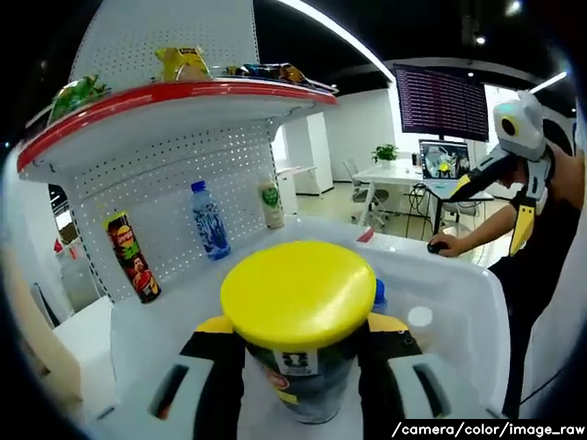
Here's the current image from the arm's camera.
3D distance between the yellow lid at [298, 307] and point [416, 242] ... 771 mm
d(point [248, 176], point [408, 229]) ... 2378 mm
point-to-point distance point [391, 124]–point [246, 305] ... 4854 mm
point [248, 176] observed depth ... 623 mm
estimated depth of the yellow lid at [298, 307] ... 68 mm
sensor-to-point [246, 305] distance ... 72 mm
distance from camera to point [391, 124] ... 3727 mm
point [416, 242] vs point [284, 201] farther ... Point [284, 201]
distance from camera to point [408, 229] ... 2326 mm
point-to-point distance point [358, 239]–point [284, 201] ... 2956 mm
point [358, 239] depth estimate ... 479 mm
